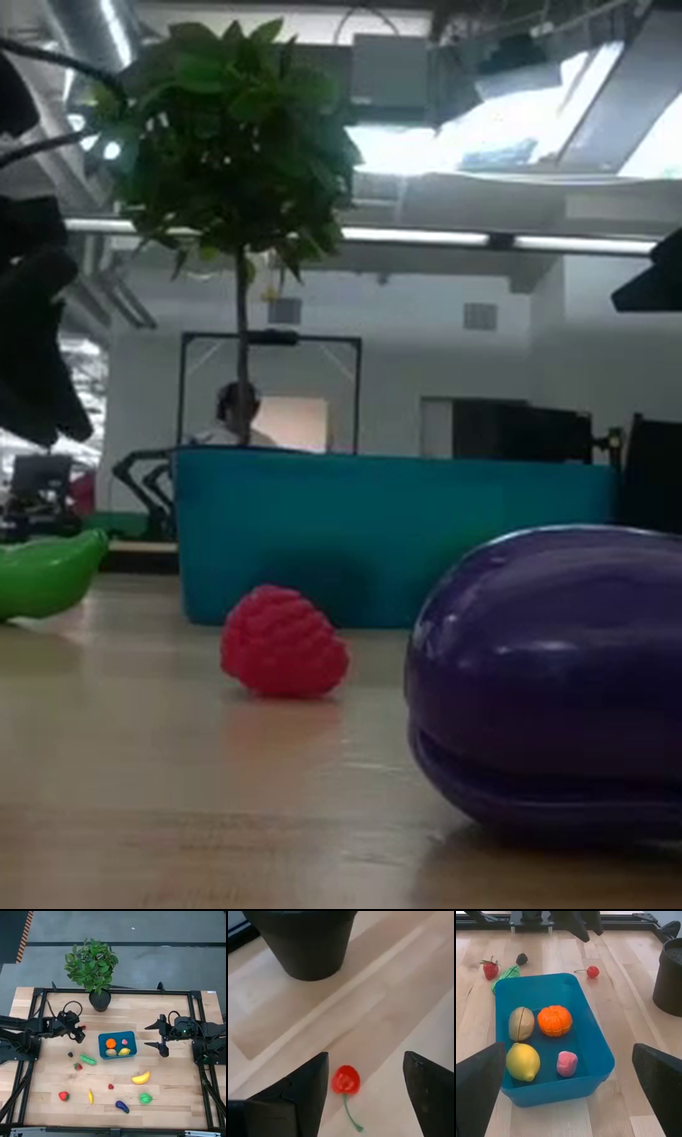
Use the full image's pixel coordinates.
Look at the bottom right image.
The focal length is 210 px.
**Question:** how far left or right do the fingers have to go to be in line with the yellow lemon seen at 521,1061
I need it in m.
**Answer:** Around 0.045 m left.

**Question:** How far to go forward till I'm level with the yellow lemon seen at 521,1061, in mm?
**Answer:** Around 120 mm to go.

